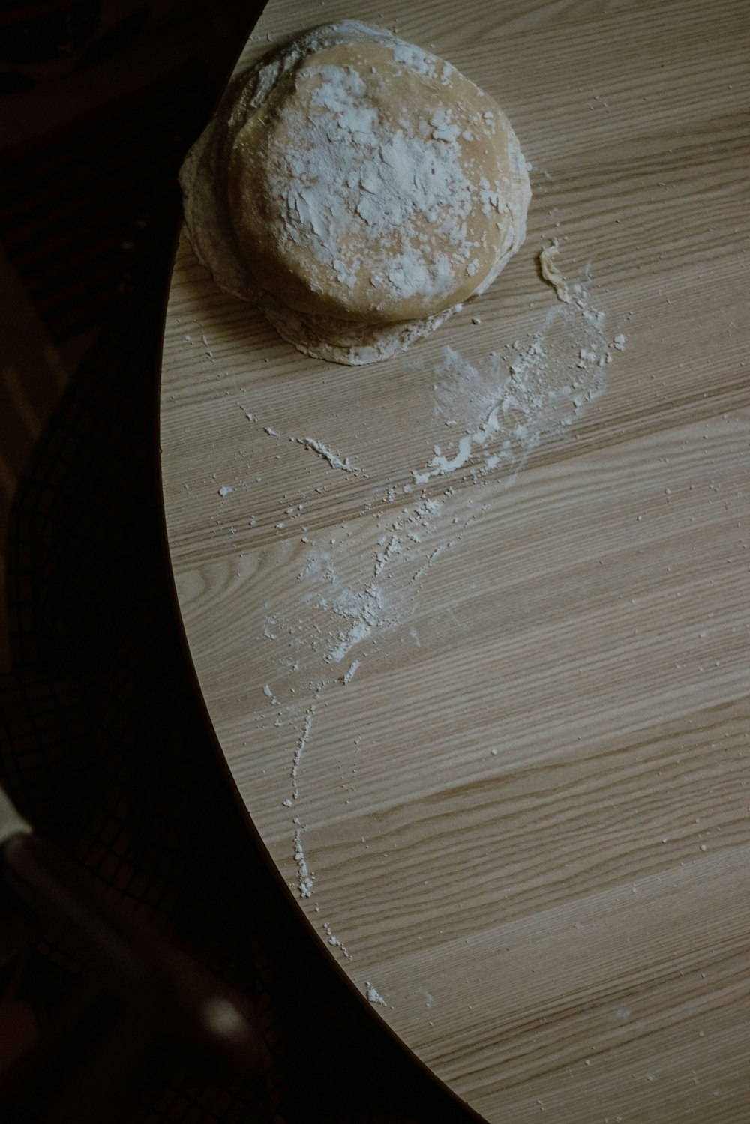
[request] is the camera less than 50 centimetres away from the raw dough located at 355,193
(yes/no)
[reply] no
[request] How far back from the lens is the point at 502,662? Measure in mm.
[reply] around 722 millimetres
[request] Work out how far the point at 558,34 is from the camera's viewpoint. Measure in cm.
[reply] around 72.2 centimetres
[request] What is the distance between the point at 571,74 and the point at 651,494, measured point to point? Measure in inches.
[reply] around 11.8 inches
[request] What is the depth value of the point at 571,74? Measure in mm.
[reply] around 724 millimetres
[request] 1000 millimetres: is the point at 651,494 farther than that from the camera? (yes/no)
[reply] no
